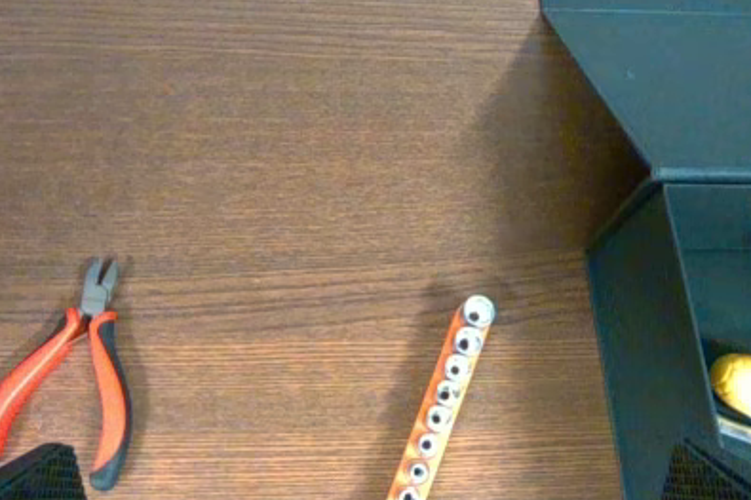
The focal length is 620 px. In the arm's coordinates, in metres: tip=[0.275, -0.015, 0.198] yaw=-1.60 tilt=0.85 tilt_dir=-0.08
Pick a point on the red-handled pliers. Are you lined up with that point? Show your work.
Red-handled pliers: pixel (86, 320)
Going straight down, the gripper lands at: (349, 496)
Gap right in the image ≈ -0.129 m
Gap up in the image ≈ 0.078 m
Image right, in the arm's axes = (cos(yaw), sin(yaw)) = (cos(-1.60), sin(-1.60)) = (-0.029, -1.000)
Image up, in the arm's axes = (-sin(yaw), cos(yaw)) = (1.000, -0.029)
Move = gap right × image right + gap up × image up = -0.129 × (-0.029, -1.000) + 0.078 × (1.000, -0.029) = (0.082, 0.127) m
Target = tip + move = (0.275, -0.015) + (0.082, 0.127) = (0.357, 0.112) m
Length of the move = √(0.082² + 0.127²) = 0.151 m
Lined up (within 0.02 m)? 0.151 ≥ 0.02, so no
